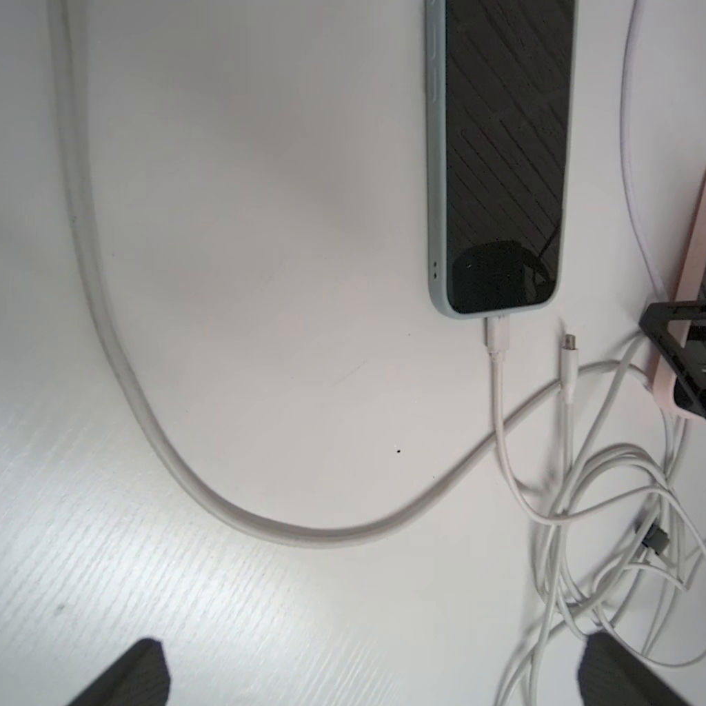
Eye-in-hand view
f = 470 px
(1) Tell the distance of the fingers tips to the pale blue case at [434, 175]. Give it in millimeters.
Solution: 167 mm
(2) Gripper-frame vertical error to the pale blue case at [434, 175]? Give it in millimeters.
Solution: 75 mm up
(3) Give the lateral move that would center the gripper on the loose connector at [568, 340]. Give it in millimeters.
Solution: 104 mm right
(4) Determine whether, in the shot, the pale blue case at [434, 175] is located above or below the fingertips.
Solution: above
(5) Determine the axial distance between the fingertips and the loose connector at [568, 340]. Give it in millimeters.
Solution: 177 mm
